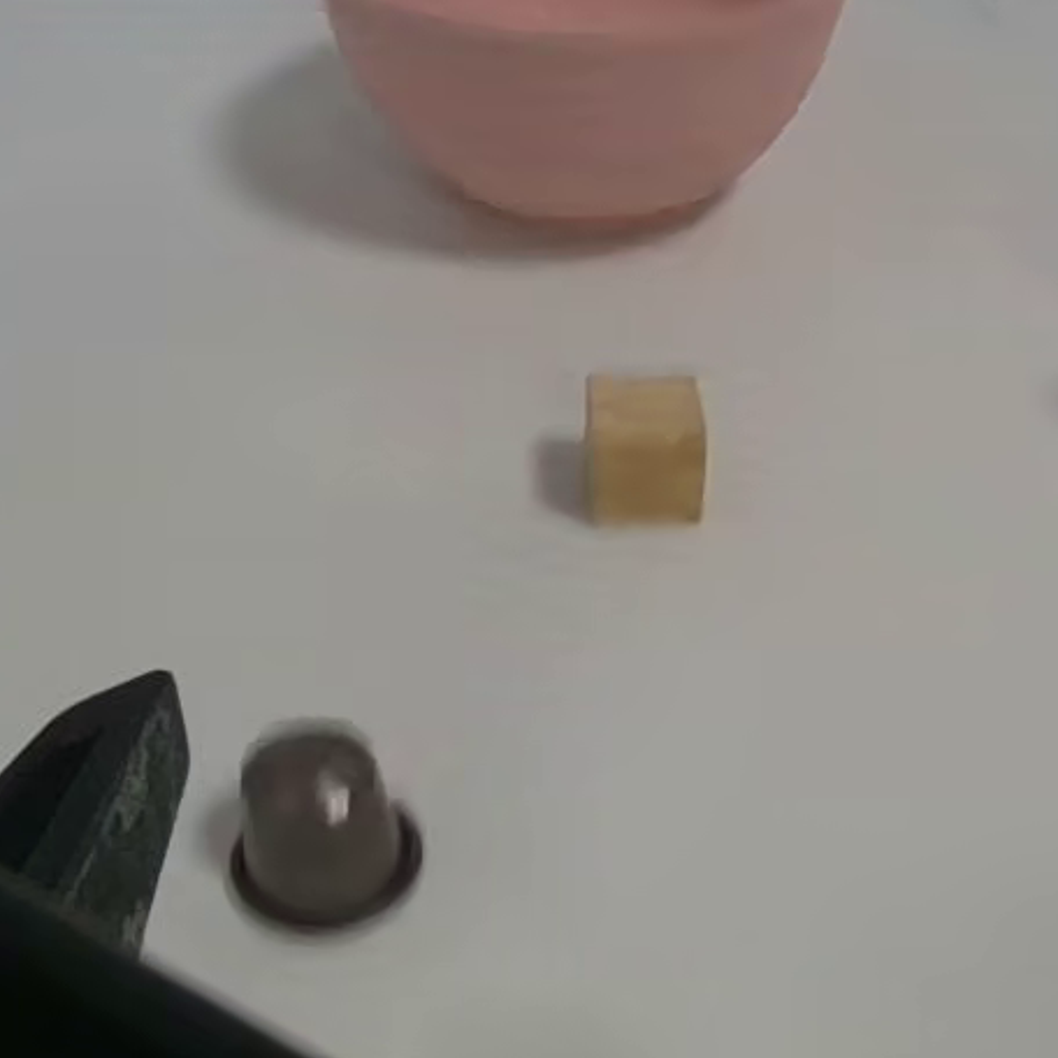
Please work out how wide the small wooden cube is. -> The small wooden cube measures 2.6 cm across.
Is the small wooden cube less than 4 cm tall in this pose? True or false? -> true
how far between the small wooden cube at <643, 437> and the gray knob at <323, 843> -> In the real scene, the small wooden cube at <643, 437> and the gray knob at <323, 843> are separated by 12.2 cm, point to point.
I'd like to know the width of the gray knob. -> A gripper closing on the gray knob needs an opening of about 3.1 cm.
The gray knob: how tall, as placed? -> In this pose, the height of the gray knob is 2.8 cm.
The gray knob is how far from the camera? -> The gray knob sits 25.4 cm from the camera.
